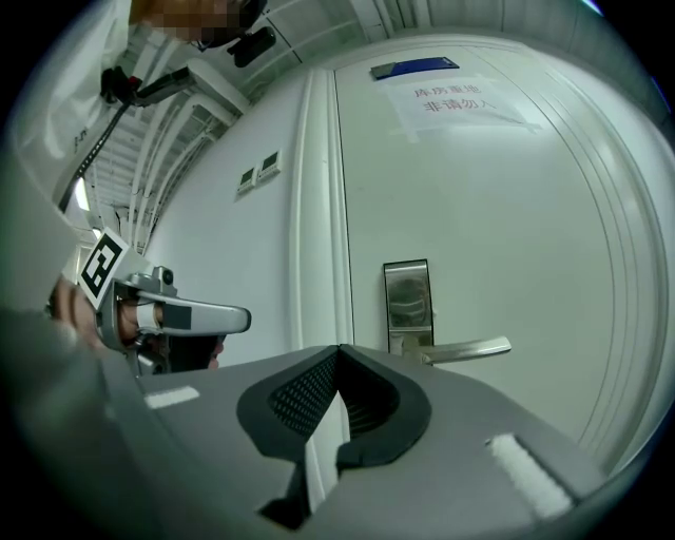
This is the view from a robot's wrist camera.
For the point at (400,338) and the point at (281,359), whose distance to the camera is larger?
Of the point at (400,338) and the point at (281,359), the more distant from the viewpoint is the point at (400,338).
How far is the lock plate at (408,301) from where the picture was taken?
From the viewpoint of this photo, the lock plate at (408,301) is 22.7 centimetres away.
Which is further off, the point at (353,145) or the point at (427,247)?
Of the point at (353,145) and the point at (427,247), the one sitting further away is the point at (353,145).
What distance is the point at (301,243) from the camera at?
Relative to the camera, the point at (301,243) sits at a depth of 30.2 centimetres.
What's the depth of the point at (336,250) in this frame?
From where the picture was taken, the point at (336,250) is about 29.3 centimetres away.
